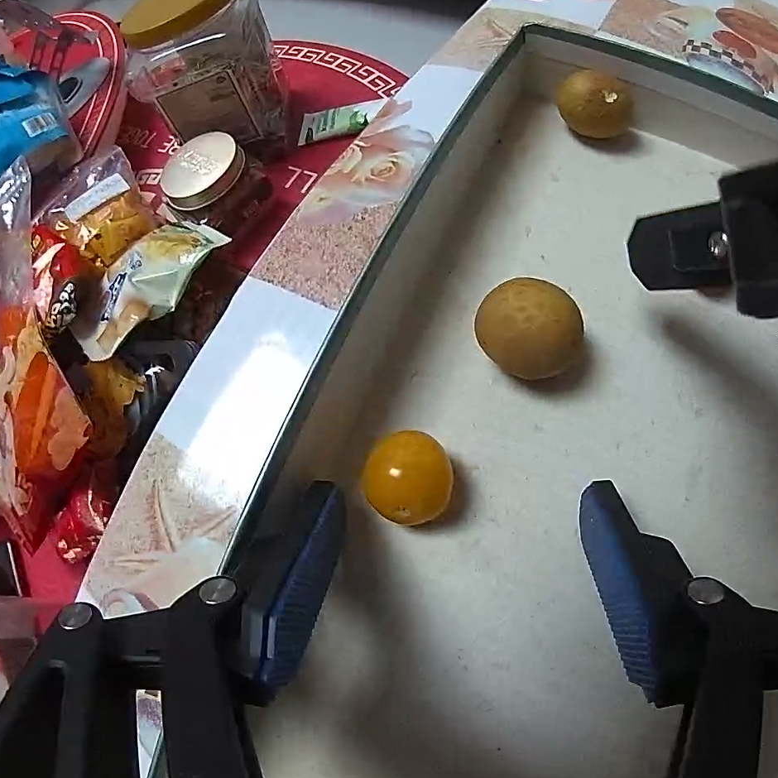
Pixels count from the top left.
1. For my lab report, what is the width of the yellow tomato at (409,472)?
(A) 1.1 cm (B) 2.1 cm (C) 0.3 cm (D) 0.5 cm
B
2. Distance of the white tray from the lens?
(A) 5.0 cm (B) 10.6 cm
B
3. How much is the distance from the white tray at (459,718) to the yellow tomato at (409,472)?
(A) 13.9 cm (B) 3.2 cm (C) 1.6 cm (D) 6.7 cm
D
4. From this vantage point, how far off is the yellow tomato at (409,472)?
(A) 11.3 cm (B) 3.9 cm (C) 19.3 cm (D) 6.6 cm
A
